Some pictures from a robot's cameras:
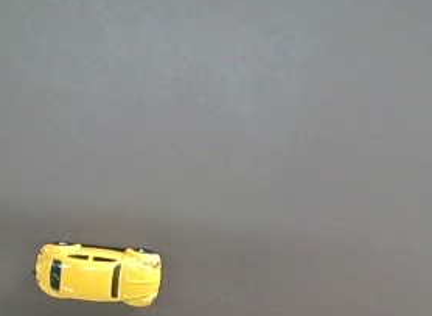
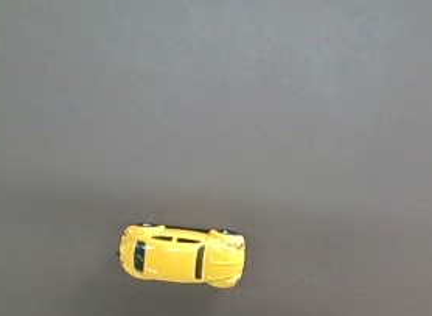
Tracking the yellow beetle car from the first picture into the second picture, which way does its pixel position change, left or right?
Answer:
right
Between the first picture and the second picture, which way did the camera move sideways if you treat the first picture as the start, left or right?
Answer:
left
